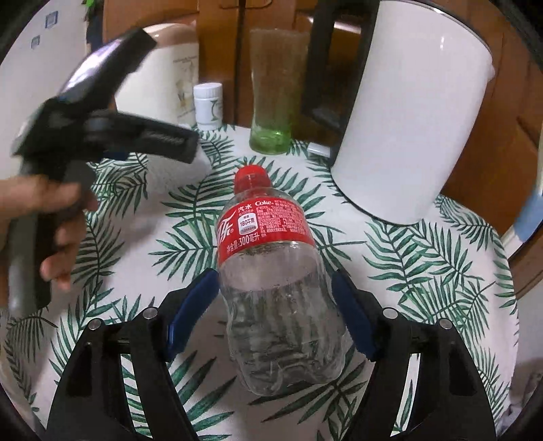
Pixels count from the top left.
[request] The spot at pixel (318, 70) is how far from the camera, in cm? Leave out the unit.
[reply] 16.3
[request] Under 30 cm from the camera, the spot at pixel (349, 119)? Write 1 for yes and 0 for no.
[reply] 1
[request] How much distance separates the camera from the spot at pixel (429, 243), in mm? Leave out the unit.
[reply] 179
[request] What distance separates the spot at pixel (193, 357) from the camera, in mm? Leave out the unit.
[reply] 103
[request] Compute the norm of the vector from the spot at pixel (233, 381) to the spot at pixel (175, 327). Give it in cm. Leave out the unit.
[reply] 6.3
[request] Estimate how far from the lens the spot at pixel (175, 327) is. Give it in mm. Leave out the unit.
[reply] 67
